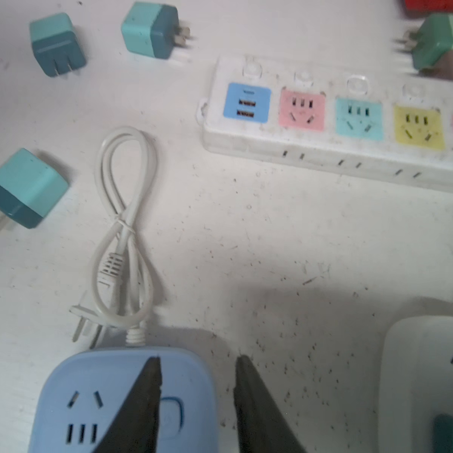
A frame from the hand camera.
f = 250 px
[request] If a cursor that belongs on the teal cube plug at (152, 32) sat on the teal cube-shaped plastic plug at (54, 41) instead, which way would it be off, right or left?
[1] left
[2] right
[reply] 1
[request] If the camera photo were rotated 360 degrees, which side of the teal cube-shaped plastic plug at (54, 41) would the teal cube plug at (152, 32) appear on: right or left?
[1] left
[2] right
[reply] 2
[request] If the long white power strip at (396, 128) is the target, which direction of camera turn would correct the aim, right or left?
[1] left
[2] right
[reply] 2
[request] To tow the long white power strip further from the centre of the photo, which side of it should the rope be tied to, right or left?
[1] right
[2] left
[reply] 1
